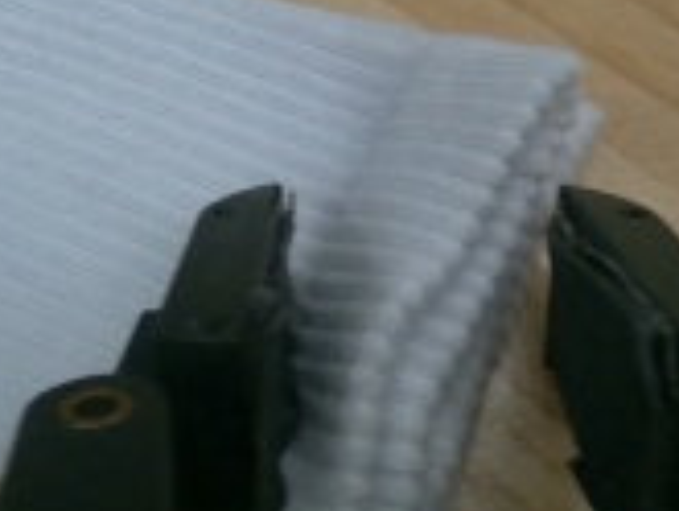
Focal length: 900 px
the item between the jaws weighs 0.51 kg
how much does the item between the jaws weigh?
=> it weighs 0.51 kg.
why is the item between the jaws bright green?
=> it isn't green, it's a pale white or light grey.
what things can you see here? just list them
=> pale ribbed fabric, black gripper jaws, wooden surface
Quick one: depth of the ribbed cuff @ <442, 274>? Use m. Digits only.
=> 0.093
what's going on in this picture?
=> two black gripper jaws are open on either side of the folded, ribbed edge of a pale fabric item lying on a wooden surface.
